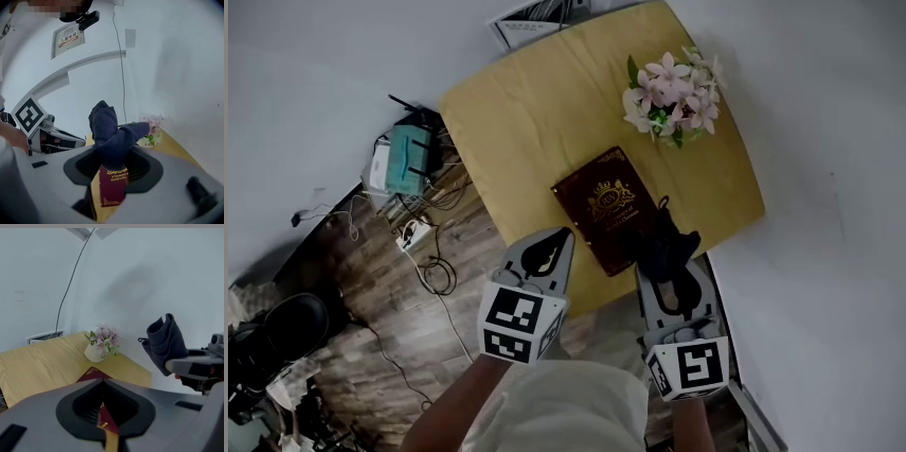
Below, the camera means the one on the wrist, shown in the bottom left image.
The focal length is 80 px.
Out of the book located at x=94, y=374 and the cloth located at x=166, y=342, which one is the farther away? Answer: book
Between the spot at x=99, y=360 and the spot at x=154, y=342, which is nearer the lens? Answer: spot at x=154, y=342
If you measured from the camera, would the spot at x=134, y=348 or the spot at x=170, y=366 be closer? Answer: spot at x=170, y=366
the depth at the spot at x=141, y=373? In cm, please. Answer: 48.5
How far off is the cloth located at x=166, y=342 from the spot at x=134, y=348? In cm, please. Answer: 43.7
